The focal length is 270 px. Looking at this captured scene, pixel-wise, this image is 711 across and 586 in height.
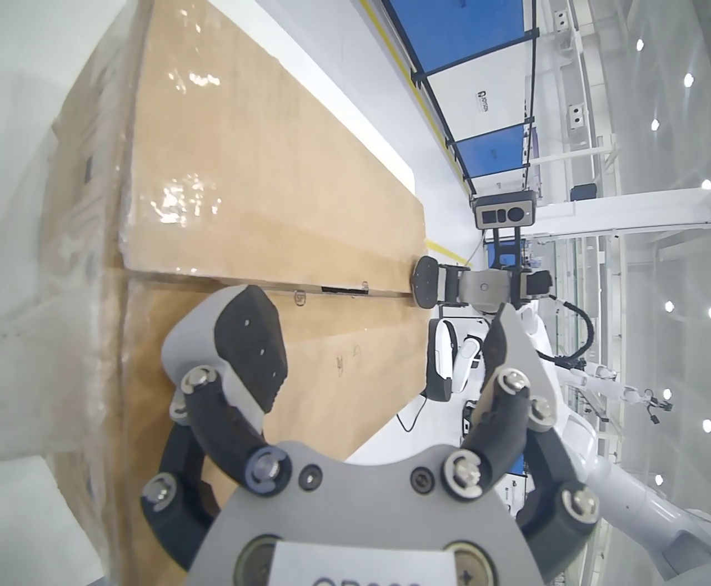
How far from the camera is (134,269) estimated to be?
3.30 inches

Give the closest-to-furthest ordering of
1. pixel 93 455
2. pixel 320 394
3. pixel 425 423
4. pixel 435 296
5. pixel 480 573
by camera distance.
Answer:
pixel 480 573 < pixel 93 455 < pixel 320 394 < pixel 435 296 < pixel 425 423

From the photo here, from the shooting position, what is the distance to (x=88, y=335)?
8.3 centimetres

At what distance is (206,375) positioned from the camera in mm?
77

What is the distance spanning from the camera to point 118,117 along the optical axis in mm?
84

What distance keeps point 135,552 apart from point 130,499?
0.066ft

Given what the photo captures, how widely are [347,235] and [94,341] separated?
0.488 ft

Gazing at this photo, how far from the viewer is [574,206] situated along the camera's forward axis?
5166 mm

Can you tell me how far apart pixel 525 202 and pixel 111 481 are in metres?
0.38

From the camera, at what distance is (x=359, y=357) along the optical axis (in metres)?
0.21

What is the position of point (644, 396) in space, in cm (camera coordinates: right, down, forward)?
(169.8, 62.9, 146.4)

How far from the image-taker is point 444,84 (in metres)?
2.70

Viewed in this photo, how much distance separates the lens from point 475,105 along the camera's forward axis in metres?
3.00

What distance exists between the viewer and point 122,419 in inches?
3.24

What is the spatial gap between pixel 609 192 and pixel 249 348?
7.16 metres

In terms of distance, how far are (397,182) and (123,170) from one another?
241mm

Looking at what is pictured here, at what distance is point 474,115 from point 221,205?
4.00 meters

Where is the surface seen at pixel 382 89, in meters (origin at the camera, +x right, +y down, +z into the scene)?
(0.150, -1.631, 2.069)

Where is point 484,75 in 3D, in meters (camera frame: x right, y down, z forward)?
(1.221, -2.208, 2.560)

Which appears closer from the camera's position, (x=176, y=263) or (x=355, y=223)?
(x=176, y=263)

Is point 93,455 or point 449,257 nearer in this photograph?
point 93,455

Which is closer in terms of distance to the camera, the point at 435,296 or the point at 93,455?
the point at 93,455

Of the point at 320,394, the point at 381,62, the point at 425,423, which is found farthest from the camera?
the point at 425,423
